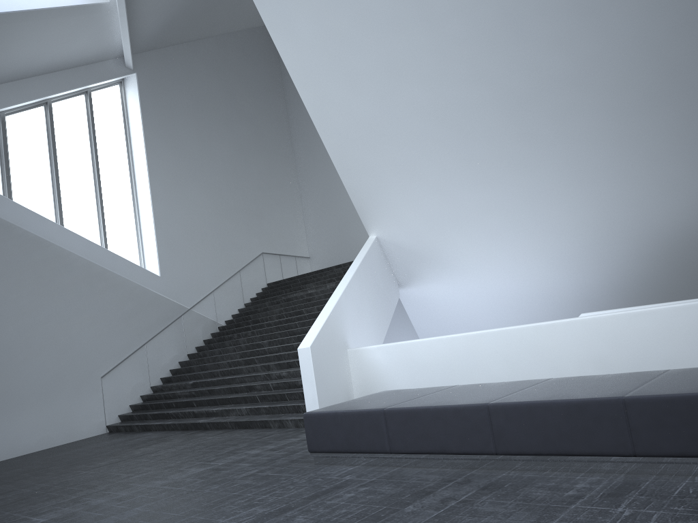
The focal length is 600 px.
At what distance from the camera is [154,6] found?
15.9 meters

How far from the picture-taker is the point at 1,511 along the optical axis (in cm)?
676

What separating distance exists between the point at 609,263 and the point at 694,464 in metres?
8.43

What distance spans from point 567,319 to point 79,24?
12291 mm

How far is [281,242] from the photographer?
887 inches

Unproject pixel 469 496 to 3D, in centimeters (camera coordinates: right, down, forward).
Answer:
(91, 177, 455)

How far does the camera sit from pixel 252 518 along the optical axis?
16.0ft

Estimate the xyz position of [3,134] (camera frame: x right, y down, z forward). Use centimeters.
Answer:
(-772, -284, 1352)

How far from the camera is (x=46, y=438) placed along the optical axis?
12.5 metres

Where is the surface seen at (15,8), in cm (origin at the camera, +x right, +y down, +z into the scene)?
(-645, -490, 1169)

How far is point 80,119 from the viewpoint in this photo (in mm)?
15751

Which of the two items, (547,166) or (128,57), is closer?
(547,166)

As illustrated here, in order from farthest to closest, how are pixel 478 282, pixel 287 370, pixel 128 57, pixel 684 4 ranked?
pixel 128 57, pixel 478 282, pixel 287 370, pixel 684 4

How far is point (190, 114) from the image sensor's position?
1901 cm

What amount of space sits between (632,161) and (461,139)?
292 centimetres

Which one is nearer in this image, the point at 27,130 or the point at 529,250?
the point at 529,250

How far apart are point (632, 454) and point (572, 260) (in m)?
8.57

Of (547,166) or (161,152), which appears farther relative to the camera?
(161,152)

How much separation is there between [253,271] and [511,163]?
37.7ft

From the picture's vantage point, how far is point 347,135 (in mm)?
12537

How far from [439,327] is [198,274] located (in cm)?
730

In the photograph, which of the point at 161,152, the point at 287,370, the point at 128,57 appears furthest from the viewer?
the point at 161,152

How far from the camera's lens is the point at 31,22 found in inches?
484
